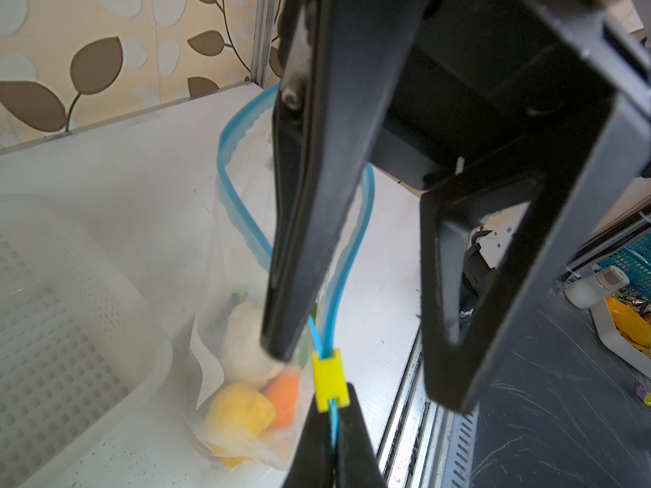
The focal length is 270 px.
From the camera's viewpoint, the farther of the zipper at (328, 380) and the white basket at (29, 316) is the white basket.
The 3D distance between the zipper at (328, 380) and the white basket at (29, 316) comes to 431 millimetres.
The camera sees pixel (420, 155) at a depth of 101 millimetres.
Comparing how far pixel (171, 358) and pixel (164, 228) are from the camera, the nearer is pixel (171, 358).
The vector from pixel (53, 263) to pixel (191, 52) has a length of 538 millimetres.
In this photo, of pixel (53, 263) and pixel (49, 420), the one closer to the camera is pixel (49, 420).
